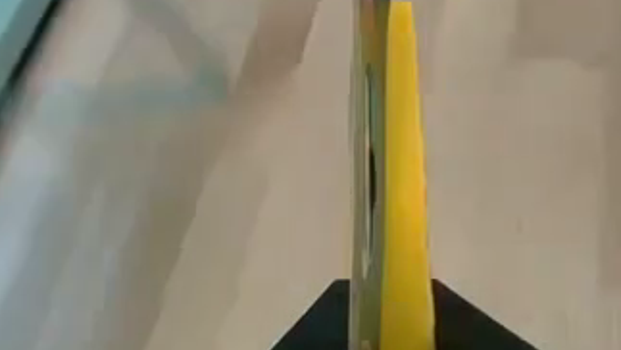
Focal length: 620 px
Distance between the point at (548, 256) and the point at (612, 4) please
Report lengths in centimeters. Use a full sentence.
The real-world distance between the point at (548, 256) and the point at (612, 4) is approximately 15.4 cm.
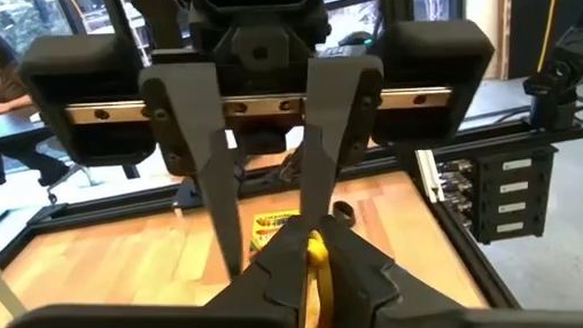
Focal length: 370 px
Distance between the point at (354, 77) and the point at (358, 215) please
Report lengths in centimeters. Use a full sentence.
The real-world distance between the point at (354, 77) and the point at (358, 215) is approximately 44.7 cm.
